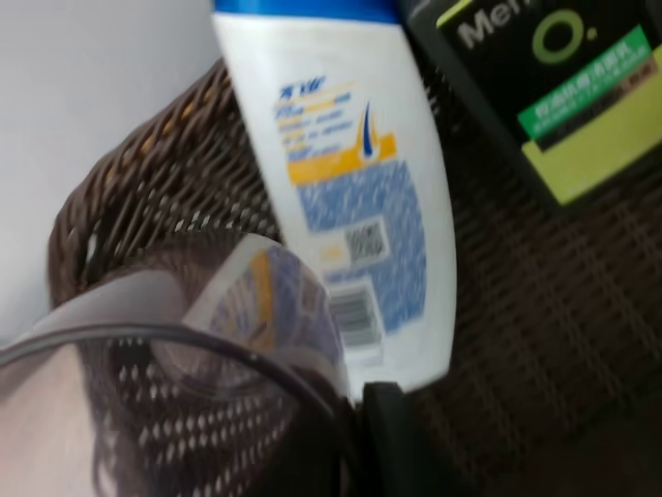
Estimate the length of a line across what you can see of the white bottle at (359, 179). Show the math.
Physical span ≈ 5.9 cm
Endpoints: (274, 207), (441, 154)
Span in the image = √((441 - 274)² + (207 - 154)²) = 175 px
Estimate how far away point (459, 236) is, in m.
0.266
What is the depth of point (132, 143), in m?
0.238
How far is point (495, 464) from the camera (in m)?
0.246
